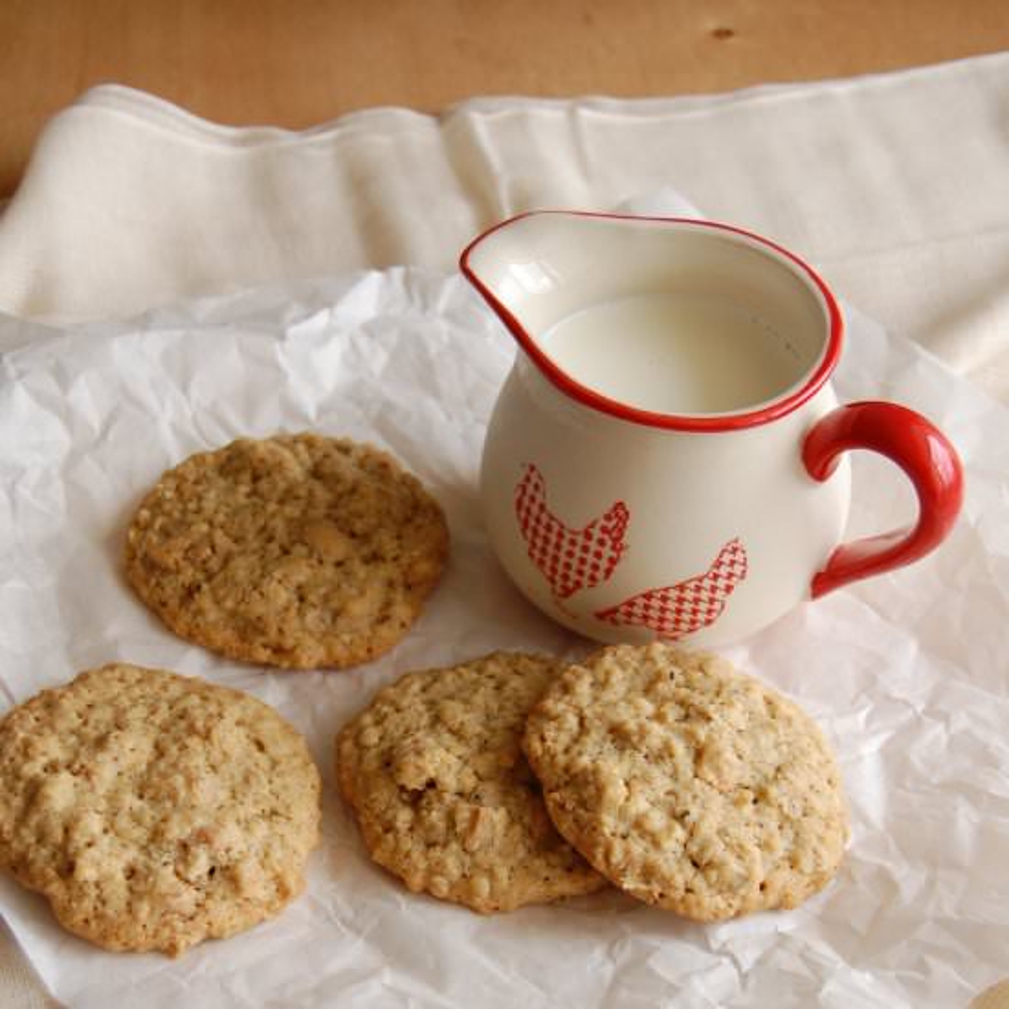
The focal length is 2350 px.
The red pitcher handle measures 0.041m across.
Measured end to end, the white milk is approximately 0.069m.
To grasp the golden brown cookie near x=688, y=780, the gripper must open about 0.083m.
